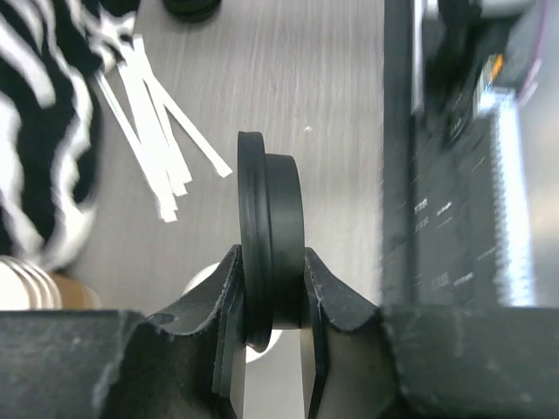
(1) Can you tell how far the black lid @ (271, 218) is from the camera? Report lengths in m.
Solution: ~0.109 m
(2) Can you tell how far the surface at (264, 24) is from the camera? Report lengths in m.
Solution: ~0.498 m
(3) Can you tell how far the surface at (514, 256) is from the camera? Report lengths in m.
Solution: ~0.401 m
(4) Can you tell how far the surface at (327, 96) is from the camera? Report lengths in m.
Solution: ~0.465 m
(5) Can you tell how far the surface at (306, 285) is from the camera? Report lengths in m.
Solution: ~0.100 m
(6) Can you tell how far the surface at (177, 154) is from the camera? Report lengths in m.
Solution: ~0.441 m
